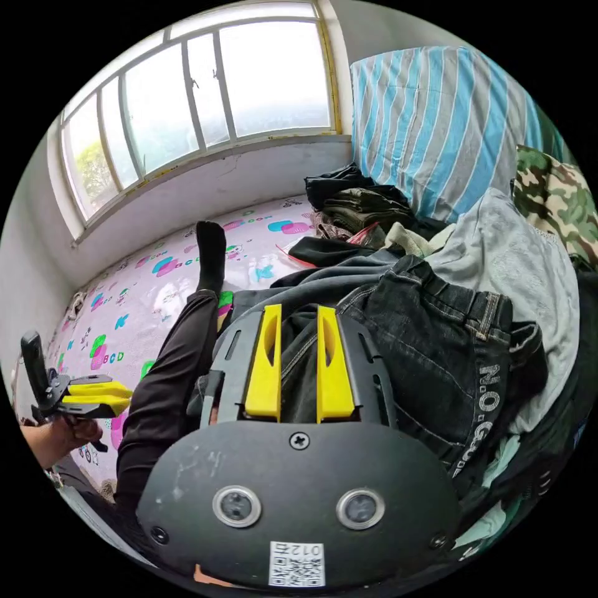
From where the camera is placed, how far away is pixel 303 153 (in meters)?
1.452

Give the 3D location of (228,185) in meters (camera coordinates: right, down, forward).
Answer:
(-0.782, -1.288, 1.525)

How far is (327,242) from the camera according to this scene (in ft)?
3.166

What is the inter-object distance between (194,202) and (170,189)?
0.327 m

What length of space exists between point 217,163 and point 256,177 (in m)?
0.450

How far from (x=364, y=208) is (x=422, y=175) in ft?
1.565

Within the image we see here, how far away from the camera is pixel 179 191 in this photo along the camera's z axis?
136.1 cm

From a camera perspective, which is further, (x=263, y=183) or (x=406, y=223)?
(x=263, y=183)

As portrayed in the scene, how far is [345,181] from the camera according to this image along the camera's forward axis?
41.88 inches

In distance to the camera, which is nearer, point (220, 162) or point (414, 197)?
point (414, 197)

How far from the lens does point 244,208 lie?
5.861 feet

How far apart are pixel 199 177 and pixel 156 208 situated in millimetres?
615

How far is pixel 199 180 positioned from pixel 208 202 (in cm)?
26.3

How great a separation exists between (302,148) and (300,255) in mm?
1420

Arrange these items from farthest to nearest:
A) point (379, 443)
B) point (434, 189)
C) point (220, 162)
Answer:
point (220, 162) > point (434, 189) > point (379, 443)

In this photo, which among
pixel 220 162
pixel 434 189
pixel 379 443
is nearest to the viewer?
pixel 379 443

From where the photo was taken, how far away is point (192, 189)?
1404mm

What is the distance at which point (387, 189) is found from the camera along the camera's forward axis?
3.293 ft

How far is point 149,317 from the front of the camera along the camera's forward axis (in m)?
0.983

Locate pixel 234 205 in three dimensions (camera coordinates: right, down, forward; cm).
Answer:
(-75.6, -114.4, 171.2)

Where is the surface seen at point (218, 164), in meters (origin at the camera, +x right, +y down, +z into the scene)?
(-0.847, -1.443, 1.323)

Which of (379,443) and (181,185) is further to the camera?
(181,185)

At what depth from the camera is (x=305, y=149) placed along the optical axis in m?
1.425
